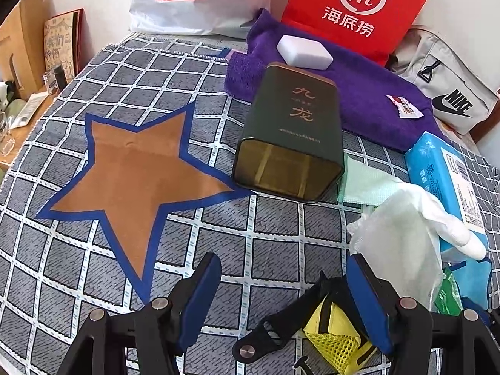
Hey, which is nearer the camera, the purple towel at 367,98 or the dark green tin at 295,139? It looks like the dark green tin is nearer.
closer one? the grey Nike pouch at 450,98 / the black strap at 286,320 Closer: the black strap
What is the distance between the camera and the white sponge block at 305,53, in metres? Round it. 0.30 metres or so.
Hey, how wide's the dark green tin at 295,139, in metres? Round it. Maybe 0.08 metres.
